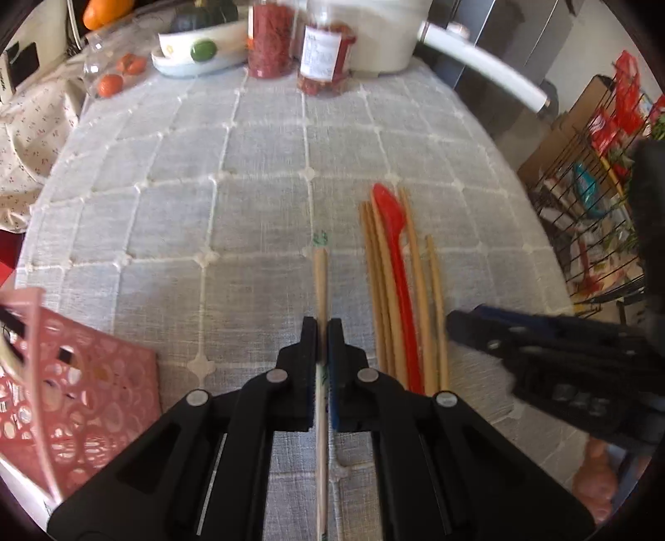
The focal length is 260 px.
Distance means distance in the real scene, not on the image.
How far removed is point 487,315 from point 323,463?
116 mm

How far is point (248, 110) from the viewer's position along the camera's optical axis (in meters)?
0.223

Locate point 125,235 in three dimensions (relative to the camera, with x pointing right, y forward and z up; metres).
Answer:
(-0.151, 0.155, 0.021)

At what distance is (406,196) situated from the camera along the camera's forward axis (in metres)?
0.201

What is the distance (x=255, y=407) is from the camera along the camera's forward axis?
0.063m

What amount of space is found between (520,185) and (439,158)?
0.128 metres

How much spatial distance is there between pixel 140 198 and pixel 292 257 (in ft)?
0.459

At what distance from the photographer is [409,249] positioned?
0.589ft

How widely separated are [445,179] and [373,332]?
0.545 ft

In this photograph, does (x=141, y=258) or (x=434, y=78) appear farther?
(x=434, y=78)

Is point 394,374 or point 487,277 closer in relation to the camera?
point 394,374

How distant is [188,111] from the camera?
0.216 meters

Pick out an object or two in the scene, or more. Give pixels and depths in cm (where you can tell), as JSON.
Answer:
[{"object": "grey checked tablecloth", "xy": [249, 216], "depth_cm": 17.5}, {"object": "long handle", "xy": [488, 67]}, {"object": "glass container", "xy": [112, 70]}, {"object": "pink perforated basket", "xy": [74, 383]}, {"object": "wire rack", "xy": [595, 199]}, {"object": "red plastic spoon", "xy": [394, 257], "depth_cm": 17.1}]

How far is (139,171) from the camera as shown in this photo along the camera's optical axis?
178 mm

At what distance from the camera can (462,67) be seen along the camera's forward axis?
1.086 ft

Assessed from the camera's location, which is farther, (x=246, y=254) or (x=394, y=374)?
(x=246, y=254)

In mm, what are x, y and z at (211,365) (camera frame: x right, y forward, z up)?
(-64, 131, -60)

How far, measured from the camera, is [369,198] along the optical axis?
0.194 m
